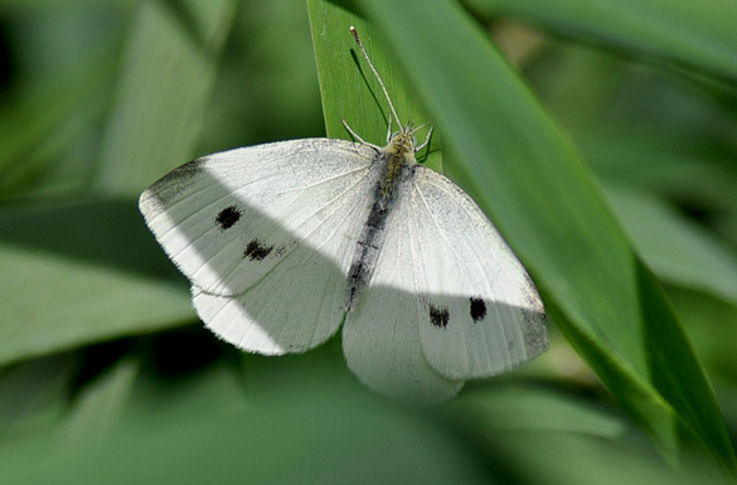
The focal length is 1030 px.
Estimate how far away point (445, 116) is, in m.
0.078
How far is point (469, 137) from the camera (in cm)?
7.8
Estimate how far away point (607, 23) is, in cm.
9.0
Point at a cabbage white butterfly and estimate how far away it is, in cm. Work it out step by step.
Position in the image: (350, 258)
Edge pixels: (146, 190), (547, 338)
Apparent span = sqrt((547 - 146)**2 + (338 - 190)**2) = 427 px
Physical span ~ 4.6 cm
Distance = focal length * physical span / apparent span = 1030 * 4.6 / 427 = 11.1 cm
